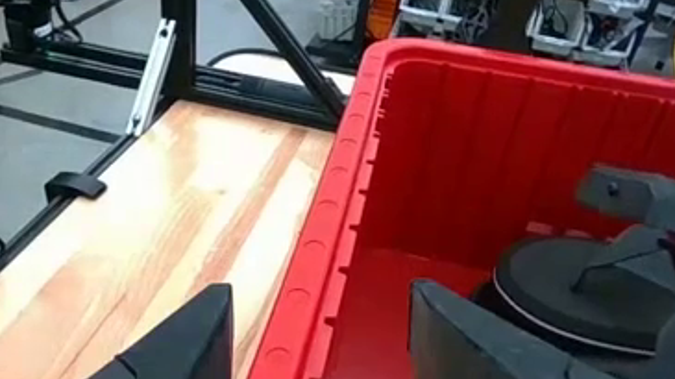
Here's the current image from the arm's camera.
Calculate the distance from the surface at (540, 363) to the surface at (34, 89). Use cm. 284.8 centimeters
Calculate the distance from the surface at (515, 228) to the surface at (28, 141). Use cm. 211.7 centimeters
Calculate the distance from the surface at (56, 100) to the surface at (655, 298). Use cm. 252.7 centimeters
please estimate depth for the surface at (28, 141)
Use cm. 217.6 centimeters
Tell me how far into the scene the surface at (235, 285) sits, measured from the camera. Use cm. 53.0 centimeters
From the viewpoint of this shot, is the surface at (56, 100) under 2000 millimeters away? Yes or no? No
